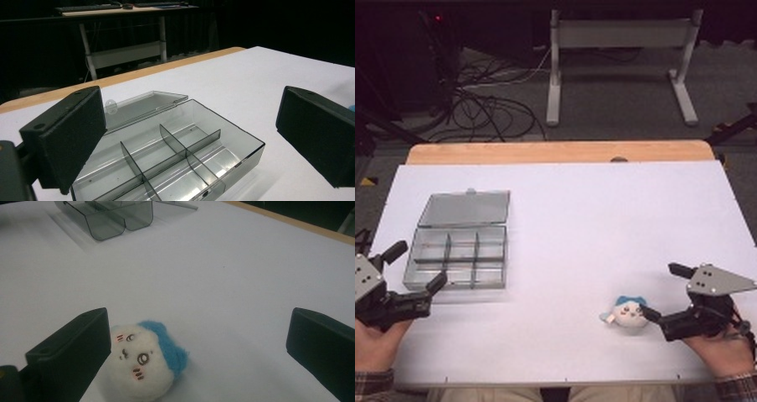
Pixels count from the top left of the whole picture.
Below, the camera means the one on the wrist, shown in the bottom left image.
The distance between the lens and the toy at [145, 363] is 12.2 cm.
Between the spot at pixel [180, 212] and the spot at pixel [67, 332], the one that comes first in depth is the spot at pixel [67, 332].
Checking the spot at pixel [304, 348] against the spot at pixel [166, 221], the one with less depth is the spot at pixel [304, 348].
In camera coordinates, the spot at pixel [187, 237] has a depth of 32.2 cm.
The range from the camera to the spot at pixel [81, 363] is 6.7 cm.
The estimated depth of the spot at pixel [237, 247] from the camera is 30.0 cm.
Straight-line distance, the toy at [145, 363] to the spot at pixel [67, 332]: 6.6 cm.
